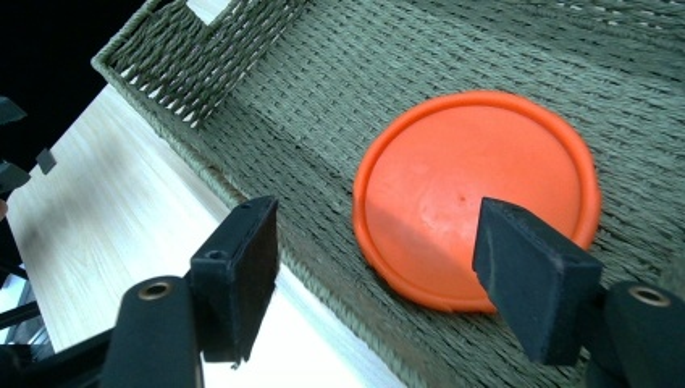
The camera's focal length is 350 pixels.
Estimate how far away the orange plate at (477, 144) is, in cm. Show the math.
Real size ≈ 14.9 cm
Edges: (372, 264), (572, 127)
Apparent size = sqrt((572 - 372)^2 + (264 - 127)^2) = 242 px
Distance = focal length * real size / apparent size = 350 * 14.9 / 242 = 21.5 cm
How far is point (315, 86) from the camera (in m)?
0.33
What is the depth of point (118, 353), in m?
0.05
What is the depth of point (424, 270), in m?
0.22
